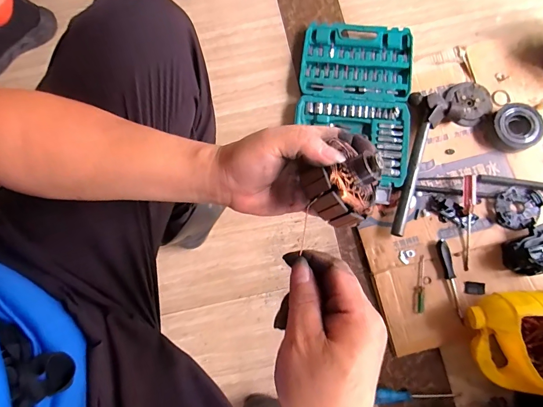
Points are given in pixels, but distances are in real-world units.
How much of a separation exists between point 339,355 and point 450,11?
3.229ft

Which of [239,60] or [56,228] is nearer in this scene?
[56,228]

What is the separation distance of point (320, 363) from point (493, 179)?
722 millimetres

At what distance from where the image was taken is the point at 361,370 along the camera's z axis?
197 mm

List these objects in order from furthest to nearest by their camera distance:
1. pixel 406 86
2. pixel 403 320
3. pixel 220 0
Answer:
pixel 220 0, pixel 406 86, pixel 403 320

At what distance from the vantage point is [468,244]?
0.717m

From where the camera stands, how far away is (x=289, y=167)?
315mm

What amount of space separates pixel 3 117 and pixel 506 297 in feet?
2.543

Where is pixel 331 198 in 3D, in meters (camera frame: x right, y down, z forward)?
(0.048, -0.004, 0.272)

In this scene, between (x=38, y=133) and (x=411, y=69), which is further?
(x=411, y=69)

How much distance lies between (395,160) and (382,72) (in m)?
0.221

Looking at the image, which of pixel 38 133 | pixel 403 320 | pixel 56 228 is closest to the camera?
pixel 38 133

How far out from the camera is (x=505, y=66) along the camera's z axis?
31.87 inches

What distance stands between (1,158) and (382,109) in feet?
2.307

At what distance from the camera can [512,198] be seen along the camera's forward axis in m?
0.724

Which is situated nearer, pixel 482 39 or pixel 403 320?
pixel 403 320

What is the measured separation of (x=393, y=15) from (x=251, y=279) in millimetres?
750

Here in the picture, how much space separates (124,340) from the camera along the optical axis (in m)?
0.395

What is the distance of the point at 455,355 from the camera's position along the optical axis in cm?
68.6

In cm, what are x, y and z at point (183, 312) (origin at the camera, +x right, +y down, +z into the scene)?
(-19.1, 23.6, 73.5)

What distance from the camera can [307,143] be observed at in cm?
26.3

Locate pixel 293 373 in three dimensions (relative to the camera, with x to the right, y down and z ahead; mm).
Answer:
(13, 103, 206)

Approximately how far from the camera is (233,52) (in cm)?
85.8
